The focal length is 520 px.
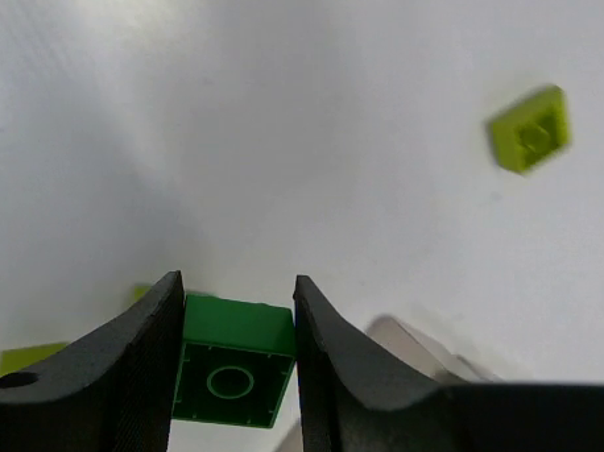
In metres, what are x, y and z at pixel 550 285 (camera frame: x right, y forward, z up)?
(0.179, 0.388, -0.043)

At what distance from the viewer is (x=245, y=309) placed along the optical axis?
14.2 cm

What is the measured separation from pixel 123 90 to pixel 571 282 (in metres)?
0.343

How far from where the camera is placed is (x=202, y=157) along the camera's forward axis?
25.0 centimetres

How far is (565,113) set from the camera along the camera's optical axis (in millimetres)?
306

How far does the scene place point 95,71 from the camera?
0.713ft

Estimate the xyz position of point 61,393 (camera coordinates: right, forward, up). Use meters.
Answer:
(-0.031, 0.064, -0.022)

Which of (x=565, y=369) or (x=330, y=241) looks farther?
(x=565, y=369)

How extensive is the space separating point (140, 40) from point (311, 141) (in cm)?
9.8

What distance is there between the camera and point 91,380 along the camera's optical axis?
0.237 ft

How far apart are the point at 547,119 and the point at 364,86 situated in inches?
4.52

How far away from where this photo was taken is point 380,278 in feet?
1.055

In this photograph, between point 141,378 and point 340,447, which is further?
point 141,378

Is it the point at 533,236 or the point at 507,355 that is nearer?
the point at 533,236

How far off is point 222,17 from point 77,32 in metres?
0.064

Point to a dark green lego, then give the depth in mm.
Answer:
(231, 363), 135 mm

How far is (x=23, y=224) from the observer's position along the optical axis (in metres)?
0.227

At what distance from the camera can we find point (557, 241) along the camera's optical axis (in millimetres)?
373
